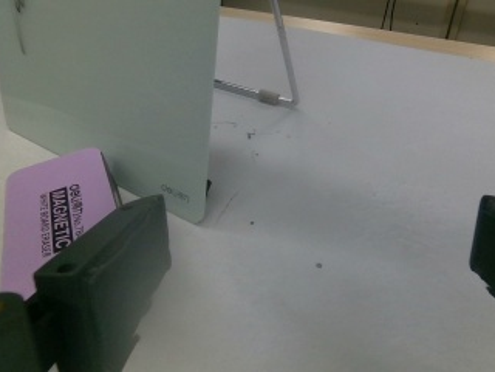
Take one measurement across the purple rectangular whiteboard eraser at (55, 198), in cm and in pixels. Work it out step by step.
Real size ≈ 7.1 cm
Opposite edges: (3, 252), (100, 153)
Size in pixels = √((100 - 3)² + (252 - 153)²) = 139 px
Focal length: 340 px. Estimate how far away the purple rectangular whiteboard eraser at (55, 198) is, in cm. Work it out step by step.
Distance = focal length × real size / size in pixels = 340 × 7.1 / 139 = 17.4 cm
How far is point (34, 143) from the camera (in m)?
0.261
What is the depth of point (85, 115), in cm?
21.7
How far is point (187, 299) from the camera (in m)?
0.159
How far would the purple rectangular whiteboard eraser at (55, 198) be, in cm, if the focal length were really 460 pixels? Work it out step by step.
Distance = focal length × real size / size in pixels = 460 × 7.1 / 139 = 23.5 cm
